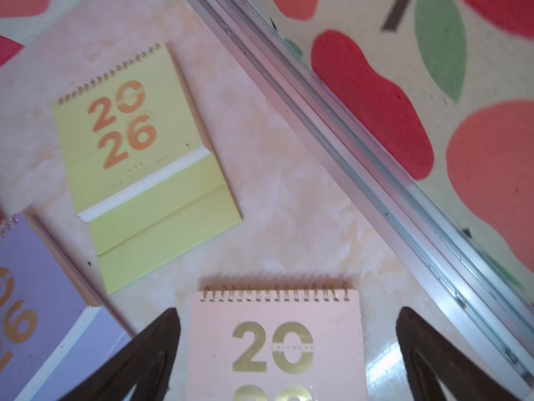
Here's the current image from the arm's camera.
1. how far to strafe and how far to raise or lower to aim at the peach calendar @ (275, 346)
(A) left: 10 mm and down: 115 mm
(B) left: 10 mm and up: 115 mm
A
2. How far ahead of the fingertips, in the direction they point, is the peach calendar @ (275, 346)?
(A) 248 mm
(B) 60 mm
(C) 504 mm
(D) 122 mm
B
